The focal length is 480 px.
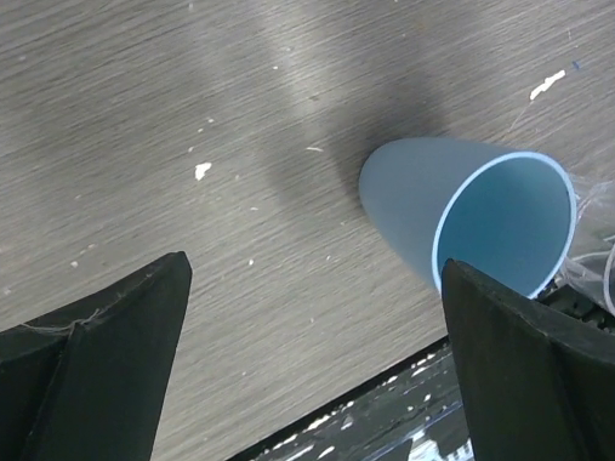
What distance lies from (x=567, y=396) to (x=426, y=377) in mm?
308

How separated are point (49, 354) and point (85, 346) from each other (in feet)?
0.034

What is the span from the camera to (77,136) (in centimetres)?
23.3

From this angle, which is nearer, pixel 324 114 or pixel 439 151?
pixel 439 151

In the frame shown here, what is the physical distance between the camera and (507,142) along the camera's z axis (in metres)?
0.317

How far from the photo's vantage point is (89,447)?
8.9 centimetres

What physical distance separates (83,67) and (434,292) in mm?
261

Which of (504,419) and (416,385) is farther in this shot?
(416,385)

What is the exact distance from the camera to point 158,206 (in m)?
0.258

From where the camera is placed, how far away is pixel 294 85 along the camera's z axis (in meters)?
0.258

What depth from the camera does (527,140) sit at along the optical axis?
1.056ft

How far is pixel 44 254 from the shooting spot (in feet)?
0.811

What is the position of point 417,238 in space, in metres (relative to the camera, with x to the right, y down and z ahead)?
(0.049, 0.003, 0.208)

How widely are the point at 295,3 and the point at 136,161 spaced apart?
11.7cm

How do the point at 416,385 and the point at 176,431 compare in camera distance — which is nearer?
the point at 176,431

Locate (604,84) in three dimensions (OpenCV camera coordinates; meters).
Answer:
(0.214, -0.105, 0.328)

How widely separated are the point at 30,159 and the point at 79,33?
0.065 metres

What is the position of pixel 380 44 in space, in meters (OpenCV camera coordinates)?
(0.042, -0.107, 0.266)

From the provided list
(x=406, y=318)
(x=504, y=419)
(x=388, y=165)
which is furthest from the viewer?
(x=406, y=318)

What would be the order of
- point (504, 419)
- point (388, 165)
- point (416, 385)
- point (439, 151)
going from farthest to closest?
point (416, 385), point (388, 165), point (439, 151), point (504, 419)

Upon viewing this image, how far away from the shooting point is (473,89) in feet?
0.968

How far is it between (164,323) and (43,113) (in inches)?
6.03

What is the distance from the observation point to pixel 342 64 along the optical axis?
0.263 m
